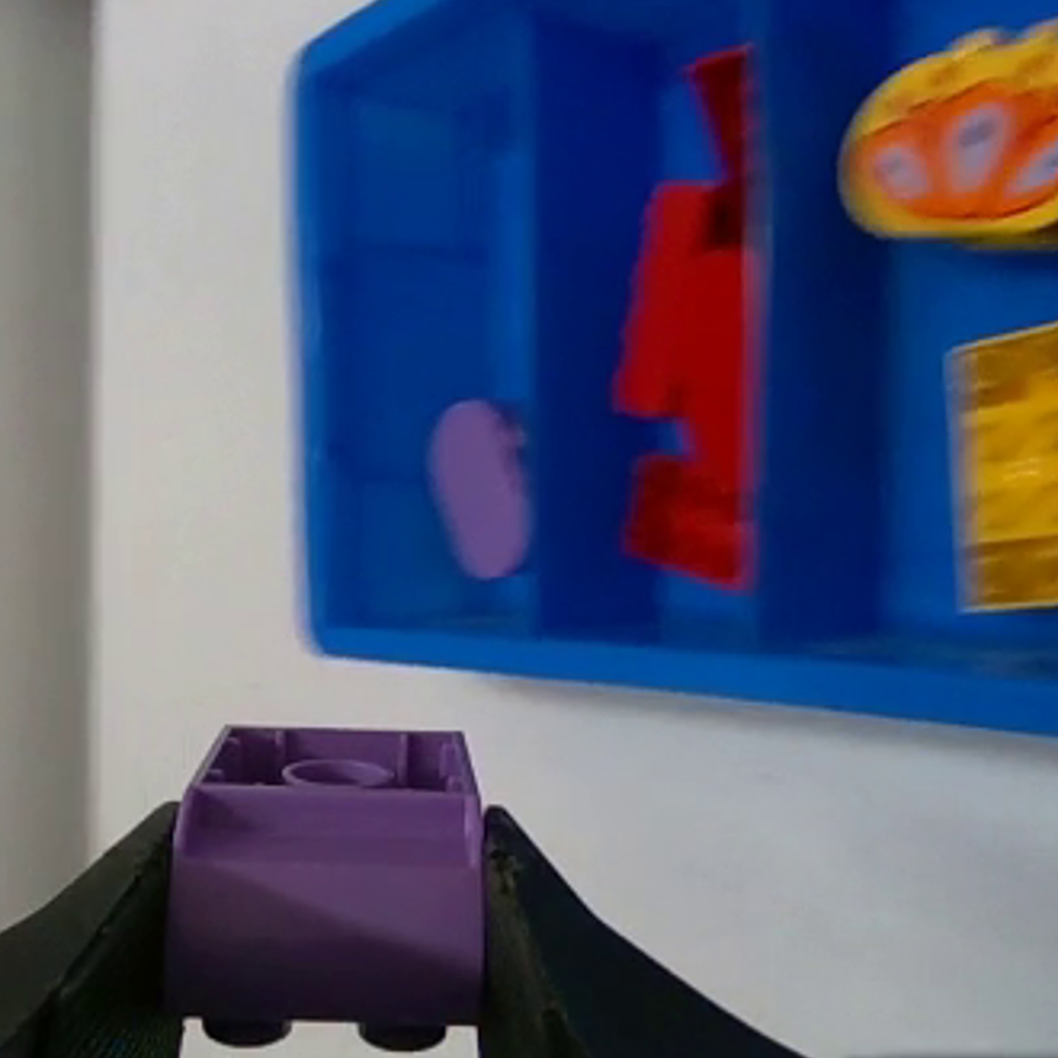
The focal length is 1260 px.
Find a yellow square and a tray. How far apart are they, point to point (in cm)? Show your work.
Yellow square: pixel (1030, 456), depth ≈ 28.5 cm
Tray: pixel (774, 684), depth ≈ 27.8 cm
Gap in the image plane ≈ 8.0 cm
Depth gap = 28.5 - 27.8 = 0.7 cm
Straight-line distance = √(gap in the image plane² + depth gap²) = √(8.0² + 0.7²) = 8.0 cm
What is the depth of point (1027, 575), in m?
0.288
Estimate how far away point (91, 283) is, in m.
0.775
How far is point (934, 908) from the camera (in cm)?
34.2
